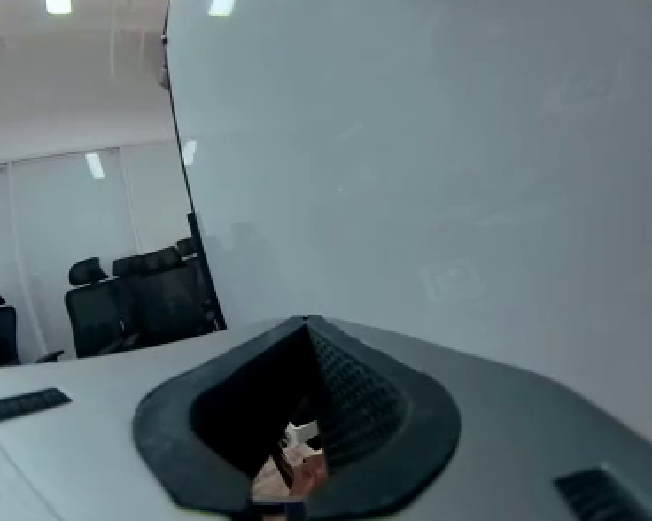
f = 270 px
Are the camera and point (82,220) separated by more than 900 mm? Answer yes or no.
Yes.
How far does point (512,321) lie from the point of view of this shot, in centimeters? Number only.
11.4
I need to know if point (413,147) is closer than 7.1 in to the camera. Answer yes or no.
Yes.
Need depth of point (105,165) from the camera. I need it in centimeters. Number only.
196.4
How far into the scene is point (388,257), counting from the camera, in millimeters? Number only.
162
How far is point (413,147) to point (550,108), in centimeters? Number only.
6.4
